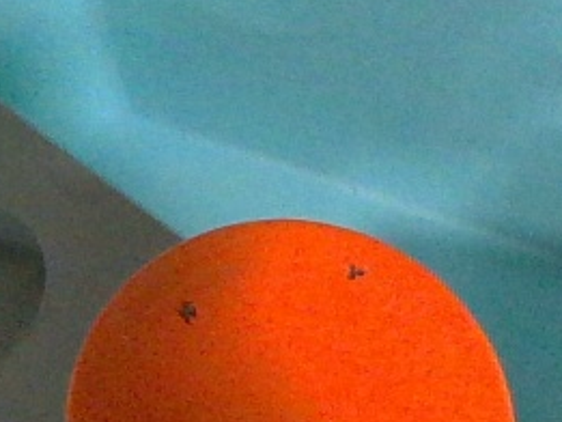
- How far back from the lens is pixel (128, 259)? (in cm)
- 18.1 cm
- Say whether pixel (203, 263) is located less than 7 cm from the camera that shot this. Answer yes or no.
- no
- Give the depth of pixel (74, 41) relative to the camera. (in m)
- 0.285 m
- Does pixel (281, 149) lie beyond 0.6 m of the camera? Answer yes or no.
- no
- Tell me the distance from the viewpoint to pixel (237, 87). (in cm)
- 28.0 cm
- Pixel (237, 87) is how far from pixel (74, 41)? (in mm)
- 57 mm
